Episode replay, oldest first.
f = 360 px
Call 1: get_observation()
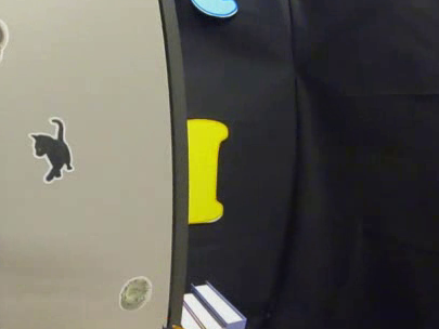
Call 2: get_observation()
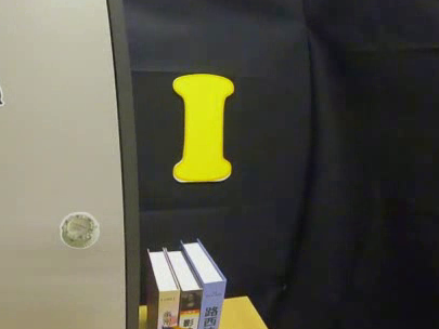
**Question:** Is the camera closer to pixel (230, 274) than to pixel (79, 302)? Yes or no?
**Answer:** no

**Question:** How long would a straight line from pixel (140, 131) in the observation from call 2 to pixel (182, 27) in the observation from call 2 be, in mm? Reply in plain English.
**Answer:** The distance separating pixel (140, 131) in the observation from call 2 and pixel (182, 27) in the observation from call 2 is roughly 337mm.

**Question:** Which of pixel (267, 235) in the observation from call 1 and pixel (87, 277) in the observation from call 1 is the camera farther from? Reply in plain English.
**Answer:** When pixel (267, 235) in the observation from call 1 and pixel (87, 277) in the observation from call 1 are compared by camera distance, the farther is pixel (267, 235) in the observation from call 1.

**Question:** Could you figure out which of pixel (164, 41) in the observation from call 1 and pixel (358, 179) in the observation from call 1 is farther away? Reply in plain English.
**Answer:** For pixel (164, 41) in the observation from call 1 versus pixel (358, 179) in the observation from call 1, the deeper object is pixel (358, 179) in the observation from call 1.

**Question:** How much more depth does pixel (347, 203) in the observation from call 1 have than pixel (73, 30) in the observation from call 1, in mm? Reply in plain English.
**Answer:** Pixel (347, 203) in the observation from call 1 sits deeper in the scene than pixel (73, 30) in the observation from call 1, by 656mm.

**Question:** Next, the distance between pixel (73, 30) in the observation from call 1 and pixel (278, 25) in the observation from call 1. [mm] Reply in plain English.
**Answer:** A string stretched from pixel (73, 30) in the observation from call 1 to pixel (278, 25) in the observation from call 1 would measure 933mm.

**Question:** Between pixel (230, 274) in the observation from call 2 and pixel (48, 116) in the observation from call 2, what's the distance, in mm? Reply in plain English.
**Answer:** Pixel (230, 274) in the observation from call 2 and pixel (48, 116) in the observation from call 2 sit about 868mm from each other.

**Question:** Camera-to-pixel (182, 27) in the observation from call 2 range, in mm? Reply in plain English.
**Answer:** Pixel (182, 27) in the observation from call 2 has a depth from the camera of 848mm.

